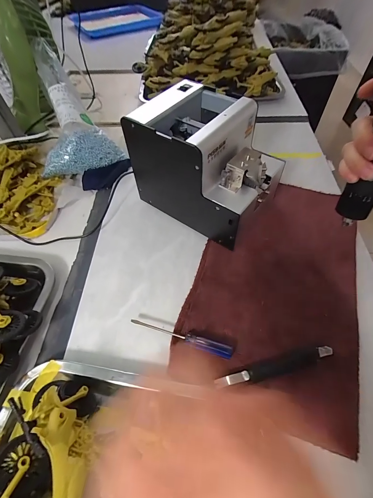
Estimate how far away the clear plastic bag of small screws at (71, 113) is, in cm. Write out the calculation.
Edge pixels: (41, 38), (54, 176)
Physical size across the view ≈ 24.8 cm
Apparent size = √((54 − 41)² + (176 − 38)²) = 139 px
Focal length ≈ 250 px
Depth = focal length × physical size / apparent size = 250 × 24.8 / 139 = 44.6 cm
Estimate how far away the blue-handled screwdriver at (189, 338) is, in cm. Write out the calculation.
Edge pixels: (130, 321), (232, 354)
Physical size across the view ≈ 12.3 cm
Apparent size = √((232 − 130)² + (354 − 321)²) = 107 px
Depth = focal length × physical size / apparent size = 250 × 12.3 / 107 = 28.7 cm
